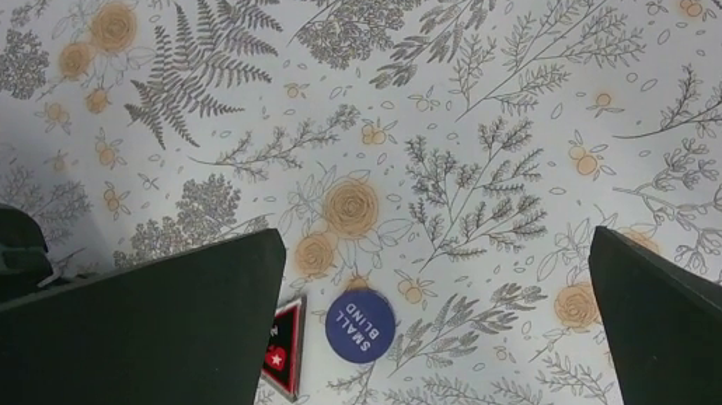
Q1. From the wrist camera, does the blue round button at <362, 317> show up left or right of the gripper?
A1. Left.

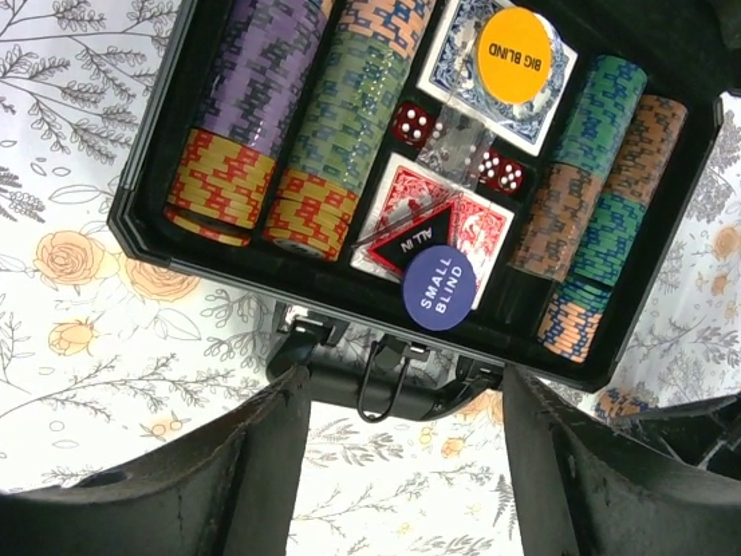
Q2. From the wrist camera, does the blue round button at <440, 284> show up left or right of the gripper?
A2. Right.

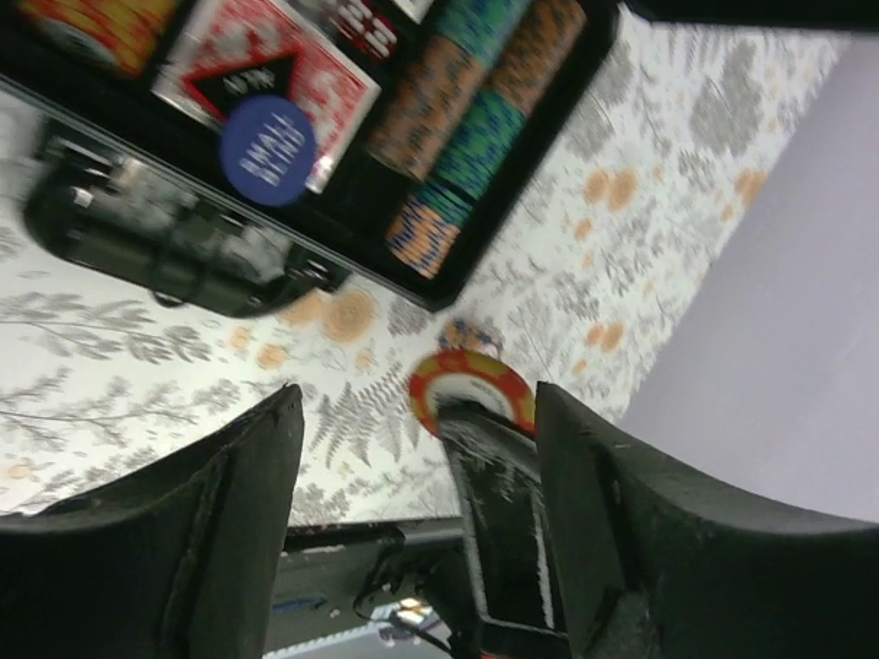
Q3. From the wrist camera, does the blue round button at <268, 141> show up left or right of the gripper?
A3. Left.

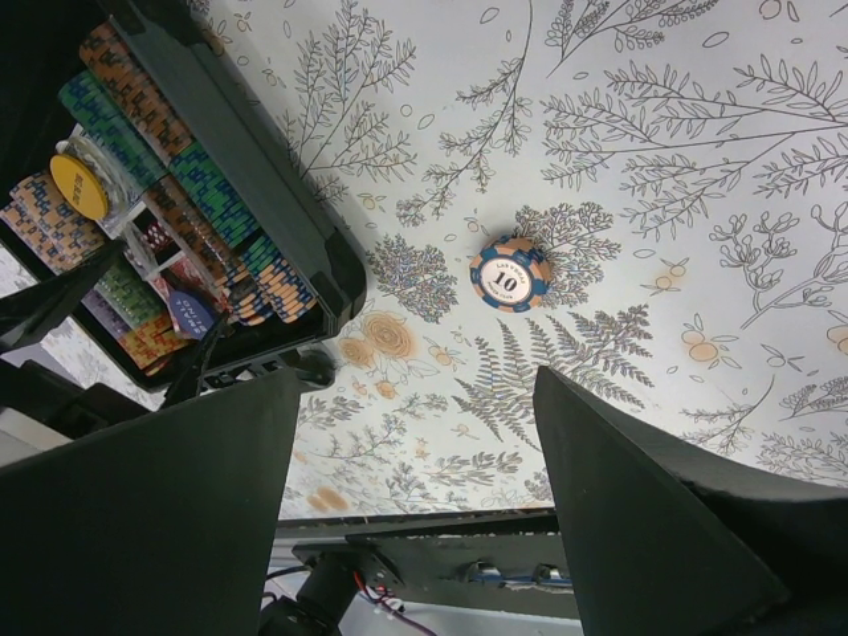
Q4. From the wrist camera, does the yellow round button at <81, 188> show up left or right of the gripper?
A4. Left.

